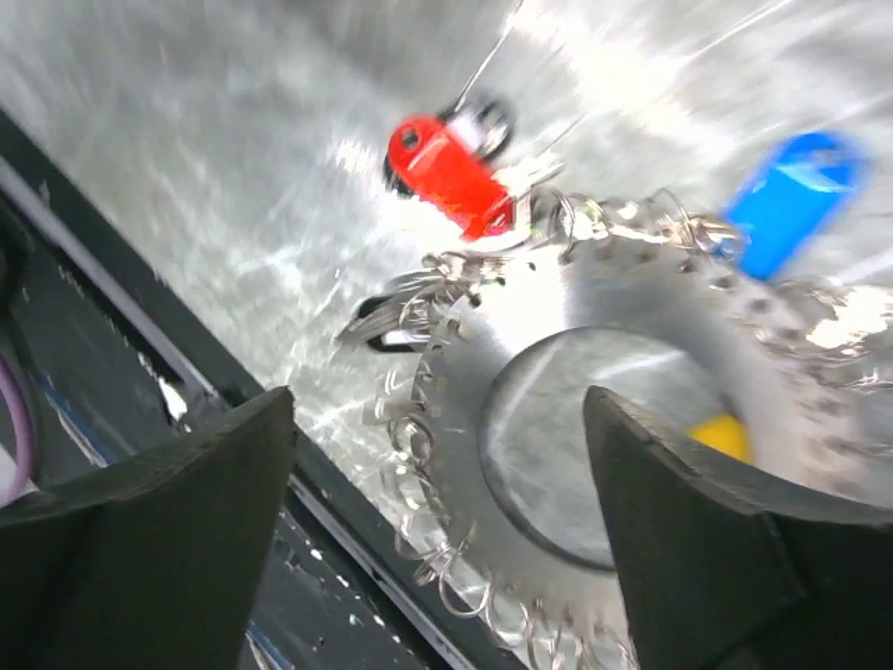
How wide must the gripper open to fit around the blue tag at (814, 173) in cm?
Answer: 2.3
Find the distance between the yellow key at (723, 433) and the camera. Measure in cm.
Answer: 16.9
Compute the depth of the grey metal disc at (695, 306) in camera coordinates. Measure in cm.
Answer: 16.8
